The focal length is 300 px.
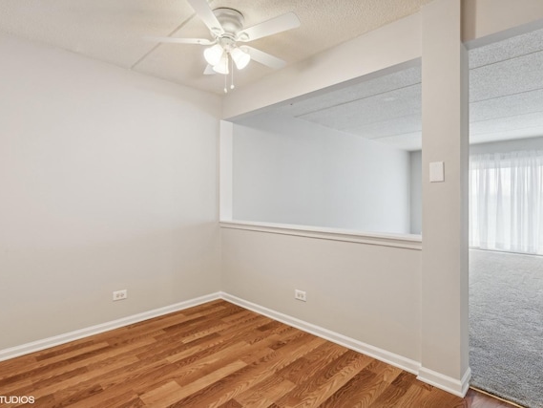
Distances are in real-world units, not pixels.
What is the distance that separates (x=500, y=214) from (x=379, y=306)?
6.23m

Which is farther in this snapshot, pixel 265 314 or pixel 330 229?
pixel 265 314

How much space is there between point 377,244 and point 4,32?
3.24 m

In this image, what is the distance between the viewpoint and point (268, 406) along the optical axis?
1.78 metres

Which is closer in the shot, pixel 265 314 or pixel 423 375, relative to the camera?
pixel 423 375

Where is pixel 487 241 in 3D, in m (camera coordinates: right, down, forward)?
(4.95, 0.86, 7.09)

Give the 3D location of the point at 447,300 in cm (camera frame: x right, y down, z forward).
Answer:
(111, 61, 194)

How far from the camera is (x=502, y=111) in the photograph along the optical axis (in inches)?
172

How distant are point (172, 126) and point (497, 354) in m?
3.53

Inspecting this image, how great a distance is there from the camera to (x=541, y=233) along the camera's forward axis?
6419 mm

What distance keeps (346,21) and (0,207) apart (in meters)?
2.90

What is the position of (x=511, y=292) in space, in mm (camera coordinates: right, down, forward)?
(3034, 1123, 3906)

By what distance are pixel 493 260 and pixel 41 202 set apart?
7174 millimetres

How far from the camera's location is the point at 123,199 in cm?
285

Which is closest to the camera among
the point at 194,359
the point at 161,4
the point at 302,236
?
the point at 161,4

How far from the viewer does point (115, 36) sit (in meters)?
2.30

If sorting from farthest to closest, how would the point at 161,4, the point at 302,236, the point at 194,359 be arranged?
1. the point at 302,236
2. the point at 194,359
3. the point at 161,4

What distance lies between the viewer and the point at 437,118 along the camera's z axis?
195cm

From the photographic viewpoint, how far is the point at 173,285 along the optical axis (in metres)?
3.21

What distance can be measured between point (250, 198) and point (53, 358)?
2561mm

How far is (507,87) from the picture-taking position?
340 cm

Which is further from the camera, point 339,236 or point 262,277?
point 262,277

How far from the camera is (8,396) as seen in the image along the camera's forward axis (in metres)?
1.80
